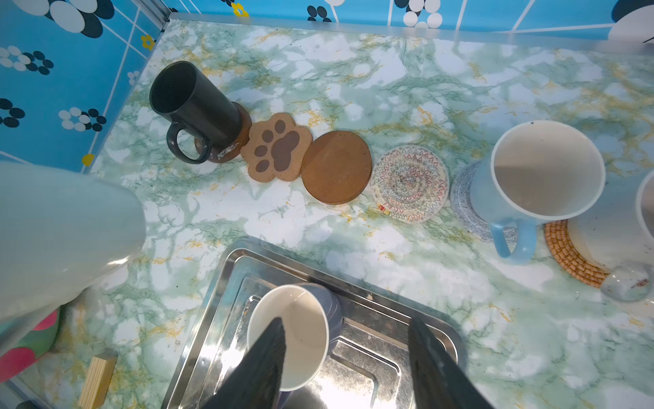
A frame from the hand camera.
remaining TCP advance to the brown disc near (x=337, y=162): 27cm.
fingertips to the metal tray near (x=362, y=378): 24cm.
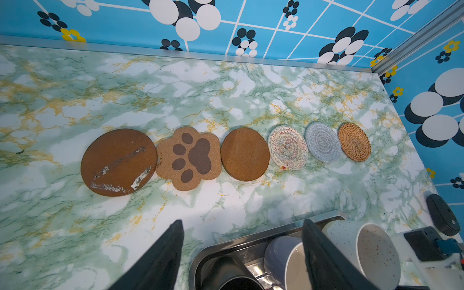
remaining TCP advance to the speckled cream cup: 13cm.
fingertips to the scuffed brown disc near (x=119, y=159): 28cm.
